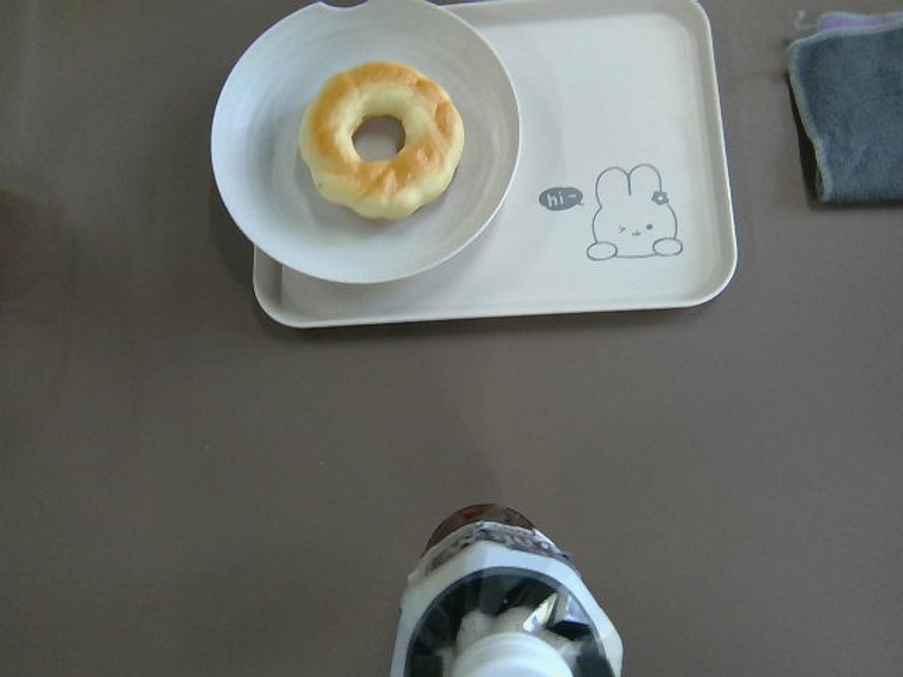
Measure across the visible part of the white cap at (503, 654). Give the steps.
True size ~ 2.4 cm
Opposite edges: (462, 654), (560, 654)
Apparent size = 560 - 462 = 98 px
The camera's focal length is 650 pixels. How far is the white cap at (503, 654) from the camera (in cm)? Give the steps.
Distance from the camera = focal length * true size / apparent size = 650 * 2.4 / 98 = 15.9 cm
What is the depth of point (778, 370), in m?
0.398
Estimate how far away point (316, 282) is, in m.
0.435
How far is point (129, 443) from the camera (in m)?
0.428
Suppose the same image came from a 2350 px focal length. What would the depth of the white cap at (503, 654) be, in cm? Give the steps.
Distance from the camera = focal length * true size / apparent size = 2350 * 2.4 / 98 = 57.6 cm
